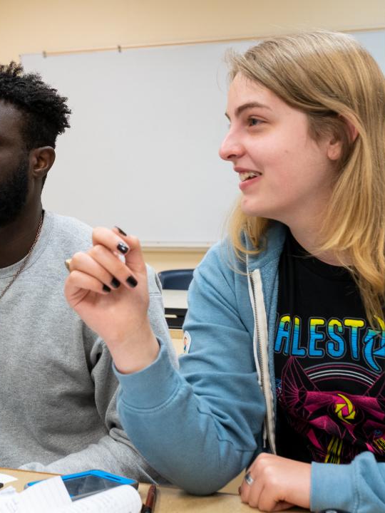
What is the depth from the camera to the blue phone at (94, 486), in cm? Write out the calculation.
Opposite edges: (69, 496), (138, 482)
Actual size parallel to the image plane ≈ 9.4 cm
Size in pixels = √((138 − 69)² + (496 − 482)²) = 70 px
Focal length ≈ 790 px
Depth = focal length × actual size / size in pixels = 790 × 9.4 / 70 = 106.1 cm
